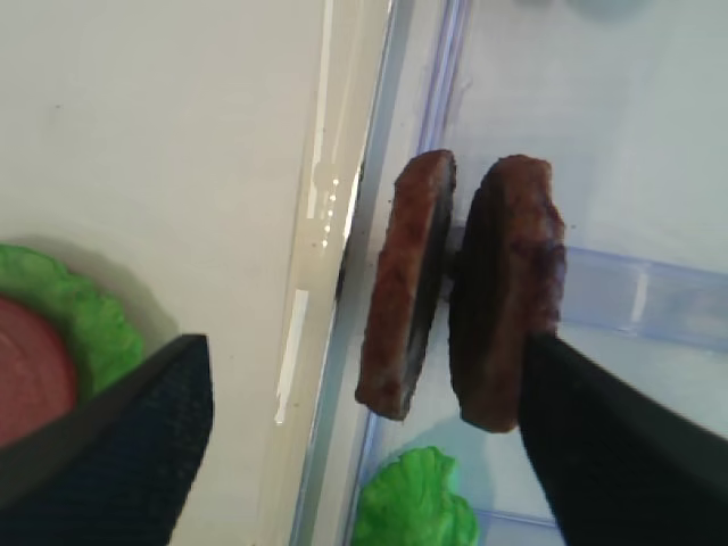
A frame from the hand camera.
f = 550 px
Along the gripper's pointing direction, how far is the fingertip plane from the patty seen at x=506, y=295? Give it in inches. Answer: about 1.2 inches
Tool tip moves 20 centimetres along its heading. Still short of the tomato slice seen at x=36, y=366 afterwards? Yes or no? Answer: no
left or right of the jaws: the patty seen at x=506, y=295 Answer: right
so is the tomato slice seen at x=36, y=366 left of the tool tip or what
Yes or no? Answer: yes
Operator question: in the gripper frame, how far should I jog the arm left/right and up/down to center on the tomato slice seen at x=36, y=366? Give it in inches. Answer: 5.0 inches left and 2.0 inches down
